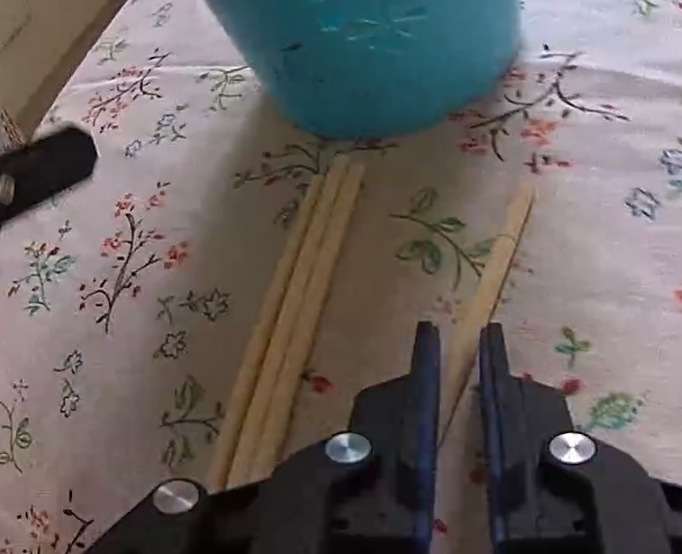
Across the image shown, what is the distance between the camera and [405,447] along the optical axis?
87mm

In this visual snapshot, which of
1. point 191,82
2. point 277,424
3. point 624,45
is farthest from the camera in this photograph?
point 191,82

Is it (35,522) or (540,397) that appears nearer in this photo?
(540,397)

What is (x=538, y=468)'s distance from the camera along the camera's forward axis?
79mm

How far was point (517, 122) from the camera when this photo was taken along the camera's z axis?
16.3 cm

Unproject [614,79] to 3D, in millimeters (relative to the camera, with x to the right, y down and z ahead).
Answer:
(88, -64, 157)

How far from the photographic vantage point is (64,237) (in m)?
0.218

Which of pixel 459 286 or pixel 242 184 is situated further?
pixel 242 184

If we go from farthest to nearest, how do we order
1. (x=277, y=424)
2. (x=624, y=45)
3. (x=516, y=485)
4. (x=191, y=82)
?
(x=191, y=82) > (x=624, y=45) > (x=277, y=424) > (x=516, y=485)

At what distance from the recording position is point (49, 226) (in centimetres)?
22.6

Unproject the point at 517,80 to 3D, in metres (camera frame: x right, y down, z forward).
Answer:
(0.058, -0.066, 0.172)

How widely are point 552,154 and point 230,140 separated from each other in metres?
0.121

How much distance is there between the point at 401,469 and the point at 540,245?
8.1cm

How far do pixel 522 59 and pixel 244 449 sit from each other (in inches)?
6.08

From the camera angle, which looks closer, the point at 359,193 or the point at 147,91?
the point at 359,193

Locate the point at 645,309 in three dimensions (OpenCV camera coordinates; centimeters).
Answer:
(7.3, 0.9, 12.0)

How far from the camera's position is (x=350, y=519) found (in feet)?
0.248

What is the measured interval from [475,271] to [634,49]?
10.1 centimetres

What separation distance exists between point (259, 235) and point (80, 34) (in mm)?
1436

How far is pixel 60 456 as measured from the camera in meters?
0.162

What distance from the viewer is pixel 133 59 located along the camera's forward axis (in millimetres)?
274

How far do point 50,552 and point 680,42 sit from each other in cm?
27.4

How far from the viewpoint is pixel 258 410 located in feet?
0.472
